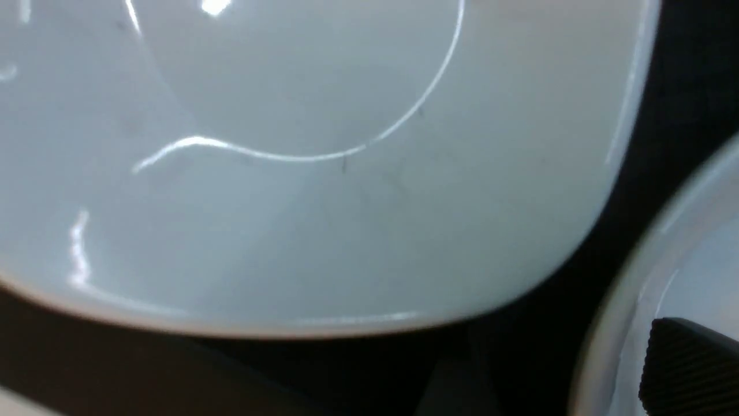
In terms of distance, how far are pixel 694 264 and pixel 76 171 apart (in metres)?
0.136

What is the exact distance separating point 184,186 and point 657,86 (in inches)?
3.97

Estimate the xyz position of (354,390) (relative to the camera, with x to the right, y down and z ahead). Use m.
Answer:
(-0.004, 0.039, 0.116)

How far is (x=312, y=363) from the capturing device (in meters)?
0.114

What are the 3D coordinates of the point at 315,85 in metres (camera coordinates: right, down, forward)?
(-0.011, -0.026, 0.103)

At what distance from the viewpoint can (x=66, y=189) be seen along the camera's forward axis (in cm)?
9.2

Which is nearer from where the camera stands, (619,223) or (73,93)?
(73,93)

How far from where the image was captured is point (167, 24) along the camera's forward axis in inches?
3.86

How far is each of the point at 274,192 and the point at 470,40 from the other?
49 mm

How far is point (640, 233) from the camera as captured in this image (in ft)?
0.398

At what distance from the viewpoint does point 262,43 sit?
10.1 cm

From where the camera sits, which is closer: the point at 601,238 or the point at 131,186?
the point at 131,186

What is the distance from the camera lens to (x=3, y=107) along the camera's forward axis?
0.294 feet

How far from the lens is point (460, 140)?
0.105 meters

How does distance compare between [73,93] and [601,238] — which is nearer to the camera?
[73,93]

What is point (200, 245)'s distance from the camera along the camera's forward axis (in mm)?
98

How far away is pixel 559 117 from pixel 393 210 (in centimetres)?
3.7

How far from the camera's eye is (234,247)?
0.098 meters

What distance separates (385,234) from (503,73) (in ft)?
0.132

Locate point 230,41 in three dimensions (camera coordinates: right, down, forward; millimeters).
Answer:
(-27, -33, 100)

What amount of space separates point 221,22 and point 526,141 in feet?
0.207
